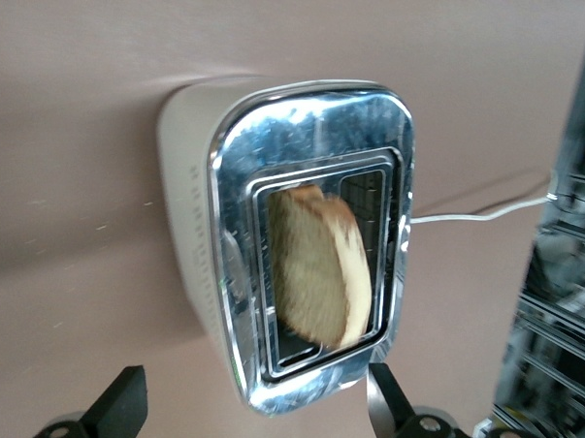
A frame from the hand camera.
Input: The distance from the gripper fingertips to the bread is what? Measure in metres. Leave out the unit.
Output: 0.078
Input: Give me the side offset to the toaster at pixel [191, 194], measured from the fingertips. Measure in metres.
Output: left: 0.045
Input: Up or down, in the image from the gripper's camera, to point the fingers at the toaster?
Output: up
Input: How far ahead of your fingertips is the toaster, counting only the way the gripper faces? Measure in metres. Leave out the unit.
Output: 0.080
